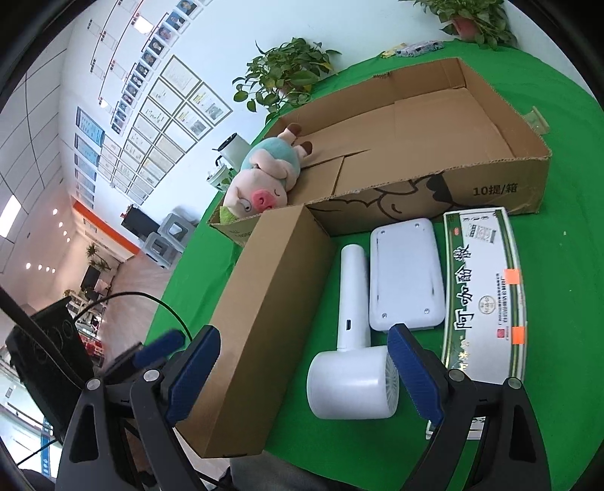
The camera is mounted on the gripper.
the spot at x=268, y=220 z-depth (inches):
10.2
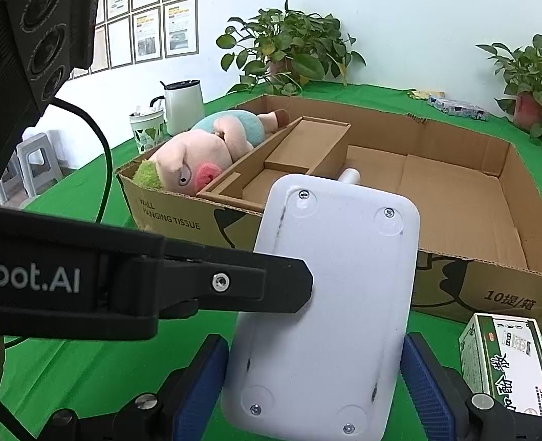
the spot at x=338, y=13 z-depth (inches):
45.4
